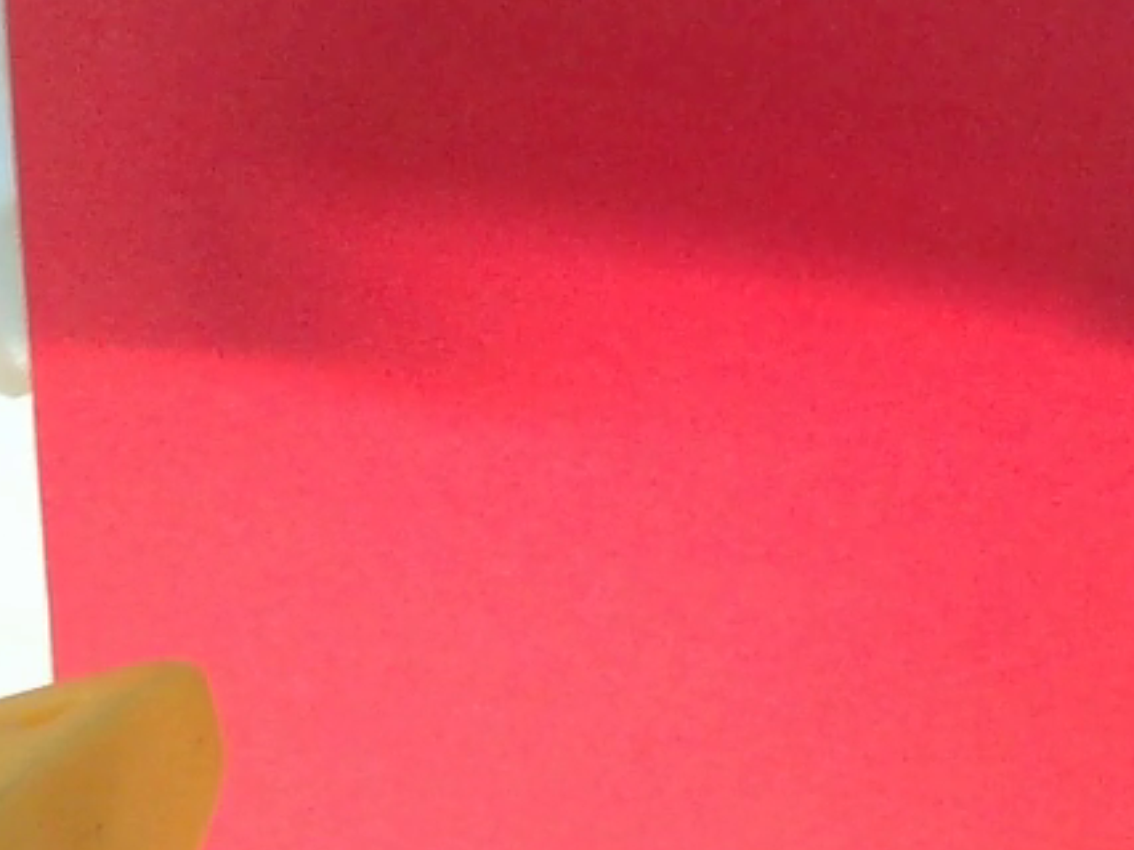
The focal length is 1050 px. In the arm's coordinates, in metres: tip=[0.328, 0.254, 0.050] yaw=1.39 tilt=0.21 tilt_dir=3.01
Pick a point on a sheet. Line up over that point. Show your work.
Sheet: at (750, 333)
Where the gripper would land: (730, 514)
Offset right in the image ~ 0.002 m
Offset up in the image ~ 0.024 m
Image right, in the arm's axes = (cos(yaw), sin(yaw)) = (cos(1.39), sin(1.39)) = (0.180, 0.984)
Image up, in the arm's axes = (-sin(yaw), cos(yaw)) = (-0.984, 0.180)
Move = offset right * image right + offset up * image up = 0.002 * (0.180, 0.984) + 0.024 * (-0.984, 0.180) = (-0.023, 0.006) m
Goal = tip + move = (0.328, 0.254) + (-0.023, 0.006) = (0.305, 0.260) m
Length of the move = sqrt((-0.023)**2 + 0.006**2) = 0.024 m
Already lined up (within 0.02 m)? 0.024 >= 0.02, so no
